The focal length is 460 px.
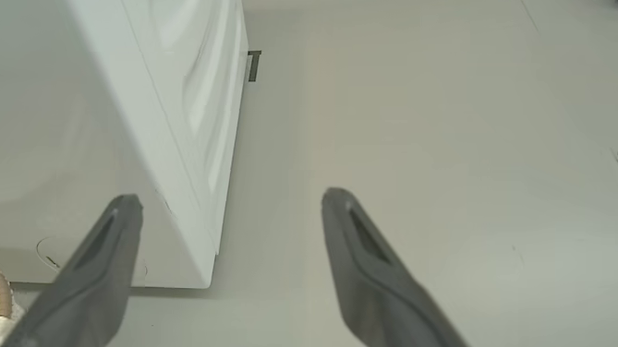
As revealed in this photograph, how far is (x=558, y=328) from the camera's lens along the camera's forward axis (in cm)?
45.8

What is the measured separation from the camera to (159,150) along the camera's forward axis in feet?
1.06

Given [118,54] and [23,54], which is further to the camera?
[118,54]

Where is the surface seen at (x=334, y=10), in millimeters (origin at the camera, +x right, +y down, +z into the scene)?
(45, -285, 794)

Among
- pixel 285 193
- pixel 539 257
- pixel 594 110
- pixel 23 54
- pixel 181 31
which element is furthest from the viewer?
pixel 594 110

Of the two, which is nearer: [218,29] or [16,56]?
[16,56]

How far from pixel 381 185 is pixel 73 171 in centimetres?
36.3

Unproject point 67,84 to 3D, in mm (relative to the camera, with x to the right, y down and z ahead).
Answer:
(-143, -53, 248)

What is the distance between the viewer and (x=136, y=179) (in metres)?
0.32

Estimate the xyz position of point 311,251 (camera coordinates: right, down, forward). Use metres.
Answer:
(0.001, 0.087, 0.513)

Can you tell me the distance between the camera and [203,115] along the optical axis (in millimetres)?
441

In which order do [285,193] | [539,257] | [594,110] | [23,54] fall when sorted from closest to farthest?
[23,54], [539,257], [285,193], [594,110]

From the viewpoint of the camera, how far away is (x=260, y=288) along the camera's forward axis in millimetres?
488

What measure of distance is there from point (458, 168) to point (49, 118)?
18.23 inches

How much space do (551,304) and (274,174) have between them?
1.038ft

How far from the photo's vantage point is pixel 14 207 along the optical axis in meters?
0.35

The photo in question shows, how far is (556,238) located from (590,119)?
192 millimetres

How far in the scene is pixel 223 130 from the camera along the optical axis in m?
0.54

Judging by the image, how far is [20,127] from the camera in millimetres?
274

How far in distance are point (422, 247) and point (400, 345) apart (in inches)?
17.97

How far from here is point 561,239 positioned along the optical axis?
0.52 meters

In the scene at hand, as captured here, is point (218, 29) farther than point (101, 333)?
Yes

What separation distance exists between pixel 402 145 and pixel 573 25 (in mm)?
355
